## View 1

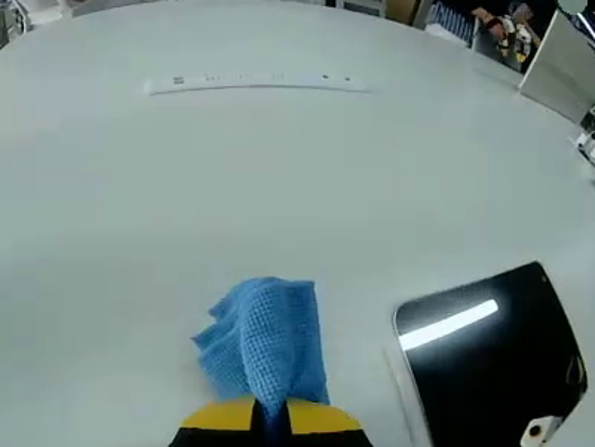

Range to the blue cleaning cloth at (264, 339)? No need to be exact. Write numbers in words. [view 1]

eleven centimetres

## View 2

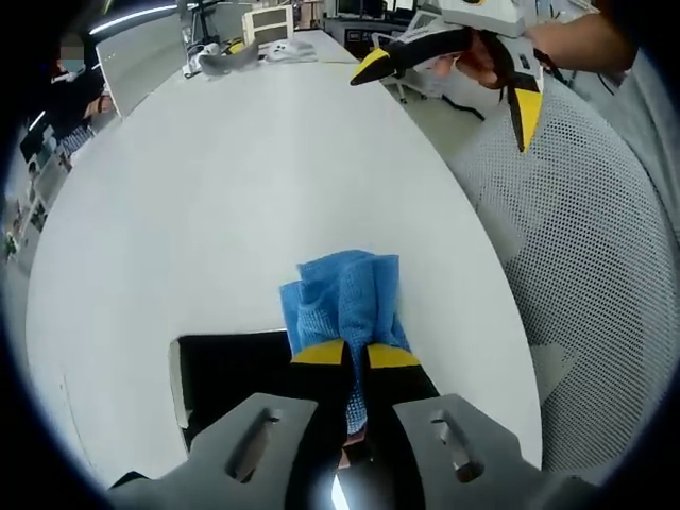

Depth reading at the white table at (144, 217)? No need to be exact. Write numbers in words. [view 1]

twenty-three centimetres

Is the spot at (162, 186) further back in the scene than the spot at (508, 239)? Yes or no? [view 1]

no

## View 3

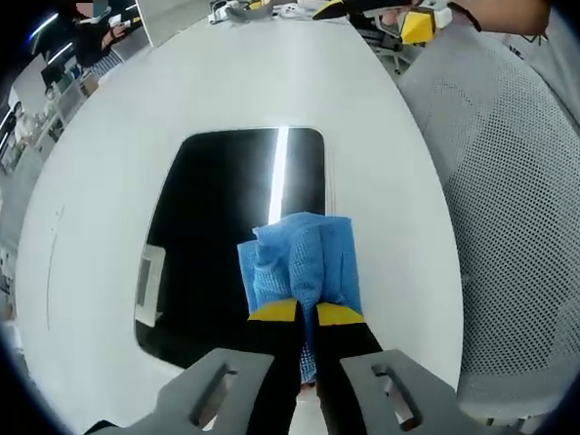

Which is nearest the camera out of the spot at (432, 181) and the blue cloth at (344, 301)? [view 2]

the blue cloth at (344, 301)

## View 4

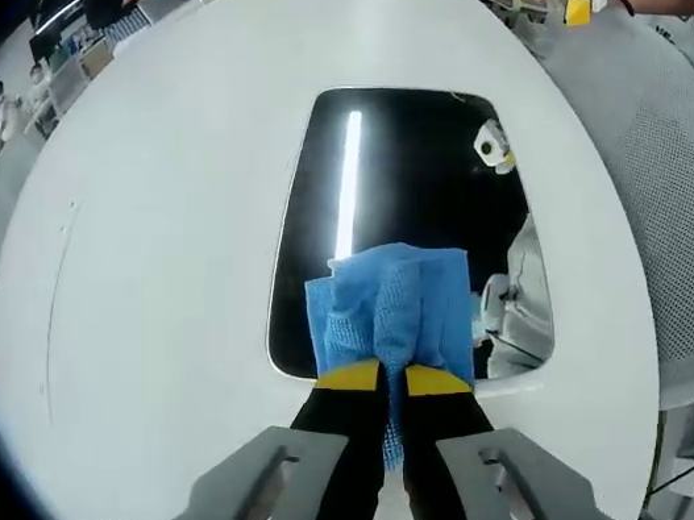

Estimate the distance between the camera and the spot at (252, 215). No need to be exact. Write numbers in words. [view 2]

eighteen centimetres

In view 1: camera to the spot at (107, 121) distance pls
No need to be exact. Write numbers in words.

thirty-one centimetres

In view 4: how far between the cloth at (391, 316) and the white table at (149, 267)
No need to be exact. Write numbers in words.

nineteen centimetres

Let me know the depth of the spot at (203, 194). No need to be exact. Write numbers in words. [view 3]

seventeen centimetres

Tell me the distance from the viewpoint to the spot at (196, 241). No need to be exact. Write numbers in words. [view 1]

twenty-three centimetres

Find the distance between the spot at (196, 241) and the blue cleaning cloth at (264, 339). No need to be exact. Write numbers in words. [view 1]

thirteen centimetres

